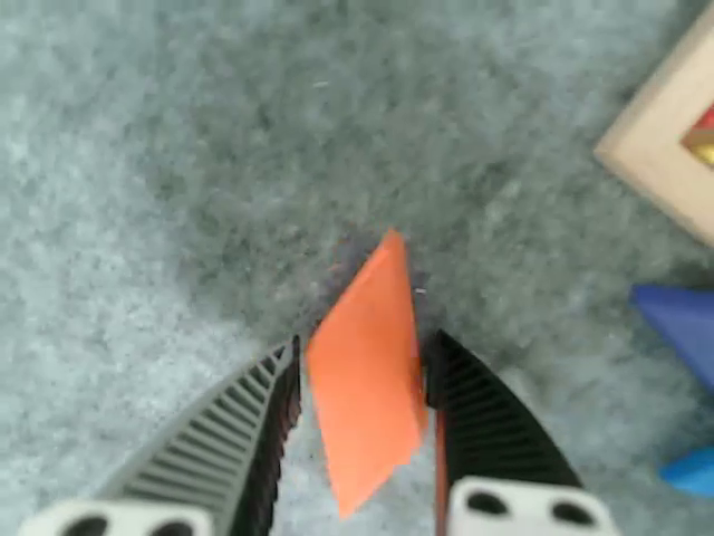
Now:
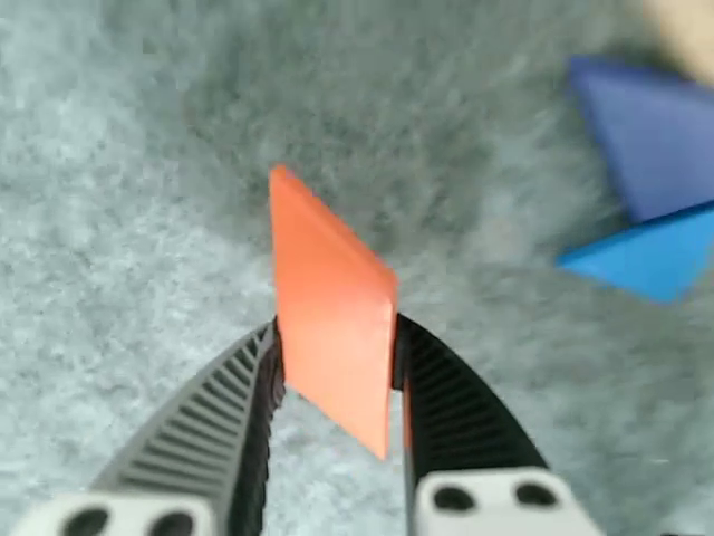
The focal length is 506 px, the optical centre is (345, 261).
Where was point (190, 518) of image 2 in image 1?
on the gripper
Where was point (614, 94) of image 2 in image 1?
[687, 319]
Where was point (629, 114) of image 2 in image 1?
[707, 336]
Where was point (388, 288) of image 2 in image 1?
moved
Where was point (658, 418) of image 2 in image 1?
out of view
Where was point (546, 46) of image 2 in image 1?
[606, 276]
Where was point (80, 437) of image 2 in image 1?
out of view
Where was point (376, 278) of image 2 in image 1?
moved
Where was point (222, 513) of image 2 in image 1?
on the gripper
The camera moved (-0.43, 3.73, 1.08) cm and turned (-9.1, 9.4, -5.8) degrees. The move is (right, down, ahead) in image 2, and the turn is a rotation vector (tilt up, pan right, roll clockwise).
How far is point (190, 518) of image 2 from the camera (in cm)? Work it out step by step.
Match in image 1: it moves with the camera, so can't triangulate
Depth ≈ 7.0 cm
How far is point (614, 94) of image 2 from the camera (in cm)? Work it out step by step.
Match in image 1: (687, 319)
Lens distortion: small
Without the rotation = (687, 319) rotated by (9.1, -9.4, 5.8) degrees = (572, 264)
Disparity in y = 264 − 94 = 170 px
Pixels from centre = 264 − 261 = 3 px
Depth = (focal length × move down − pixels from centre × move ahead) ÷ disparity = (506 × 3.73 − 3 × 1.08) ÷ 170 = (1887.38 − 3.24) ÷ 170 = 1884.14 ÷ 170 = 11.1 cm
